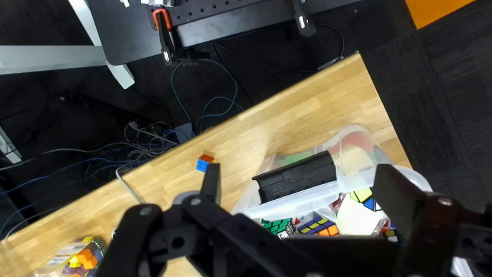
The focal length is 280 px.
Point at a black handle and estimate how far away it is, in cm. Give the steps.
Pixel: (296, 177)
Opposite edges: (258, 191), (334, 164)
Apparent span = √((334 − 258)² + (191 − 164)²) = 81 px
Real span ≈ 11.3 cm
Distance = focal length × real span / apparent span = 280 × 11.3 / 81 = 39.1 cm
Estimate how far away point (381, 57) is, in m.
1.219
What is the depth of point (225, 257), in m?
0.097
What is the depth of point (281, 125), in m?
0.612
